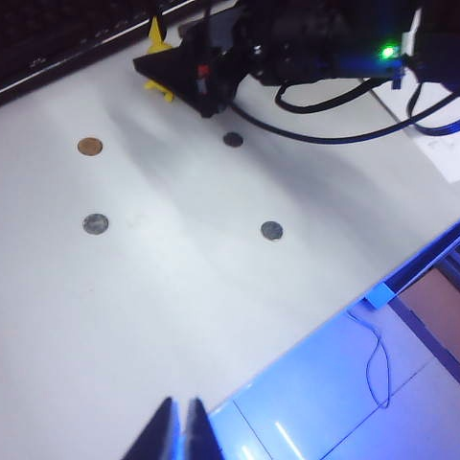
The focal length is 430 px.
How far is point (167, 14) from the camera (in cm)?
45.8
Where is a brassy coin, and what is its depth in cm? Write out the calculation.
Position in the image: (90, 146)
Edges: (77, 146), (103, 146)
Span in pixels = 103 - 77 = 26 px
Actual span ≈ 2.1 cm
Distance from the camera = focal length × actual span / span in pixels = 430 × 2.1 / 26 = 34.7 cm
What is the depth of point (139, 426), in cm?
26.5
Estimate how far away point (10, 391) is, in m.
0.265
